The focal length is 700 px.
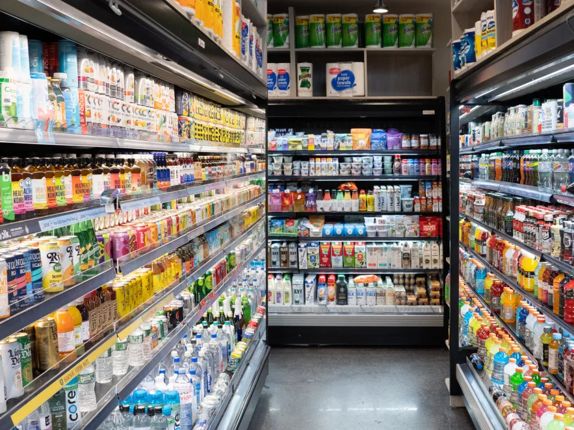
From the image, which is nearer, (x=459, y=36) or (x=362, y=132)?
(x=459, y=36)

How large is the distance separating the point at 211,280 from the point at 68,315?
193cm

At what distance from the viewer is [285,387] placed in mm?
5897

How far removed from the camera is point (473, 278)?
17.3 feet

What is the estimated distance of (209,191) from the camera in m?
5.01

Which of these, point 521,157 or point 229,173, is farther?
point 229,173

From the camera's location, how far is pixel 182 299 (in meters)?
3.90

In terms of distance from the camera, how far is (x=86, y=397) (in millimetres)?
2720

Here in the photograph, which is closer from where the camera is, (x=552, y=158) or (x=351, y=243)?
(x=552, y=158)

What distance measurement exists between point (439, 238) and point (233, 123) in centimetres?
283

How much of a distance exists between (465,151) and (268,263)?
2.49 meters

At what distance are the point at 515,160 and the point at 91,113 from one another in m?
2.48

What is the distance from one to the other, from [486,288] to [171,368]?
234cm

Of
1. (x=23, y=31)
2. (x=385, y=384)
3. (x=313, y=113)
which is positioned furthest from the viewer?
(x=313, y=113)

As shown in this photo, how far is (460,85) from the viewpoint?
191 inches

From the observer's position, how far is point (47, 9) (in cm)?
196

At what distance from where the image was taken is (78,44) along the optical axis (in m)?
2.63

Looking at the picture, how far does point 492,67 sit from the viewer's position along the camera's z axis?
12.9ft

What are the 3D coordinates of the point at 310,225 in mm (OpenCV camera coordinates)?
(244, 109, 7179)

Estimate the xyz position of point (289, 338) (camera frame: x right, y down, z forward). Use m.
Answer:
(0.03, 1.24, 7.13)

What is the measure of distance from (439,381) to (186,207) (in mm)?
2994

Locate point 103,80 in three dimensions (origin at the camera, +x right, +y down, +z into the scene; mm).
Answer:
(-691, -515, 2793)

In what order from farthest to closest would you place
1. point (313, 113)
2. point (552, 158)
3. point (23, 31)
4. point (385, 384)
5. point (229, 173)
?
point (313, 113) > point (385, 384) > point (229, 173) > point (552, 158) > point (23, 31)
